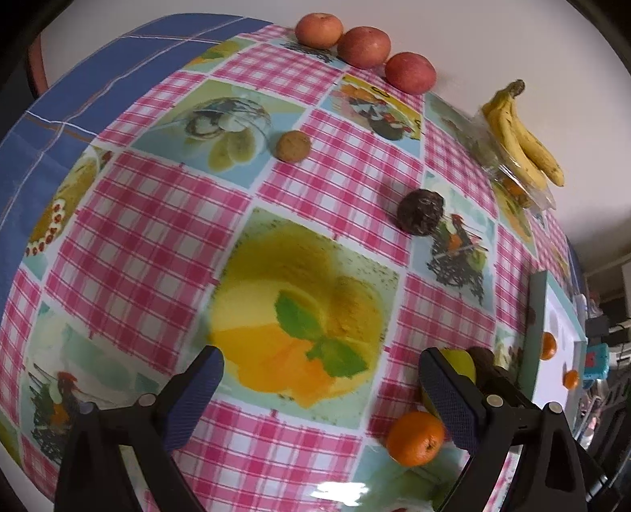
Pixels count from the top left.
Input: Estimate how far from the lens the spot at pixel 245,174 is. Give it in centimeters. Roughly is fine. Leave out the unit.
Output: 16
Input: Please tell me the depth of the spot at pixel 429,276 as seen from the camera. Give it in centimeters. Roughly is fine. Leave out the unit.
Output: 18
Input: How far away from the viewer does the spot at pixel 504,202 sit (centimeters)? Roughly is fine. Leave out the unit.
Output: 27
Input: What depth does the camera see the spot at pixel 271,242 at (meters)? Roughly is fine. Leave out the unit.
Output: 0.15
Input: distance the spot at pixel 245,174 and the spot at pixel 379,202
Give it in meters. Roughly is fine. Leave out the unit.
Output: 0.11
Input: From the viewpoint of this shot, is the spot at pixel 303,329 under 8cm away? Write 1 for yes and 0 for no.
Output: 0
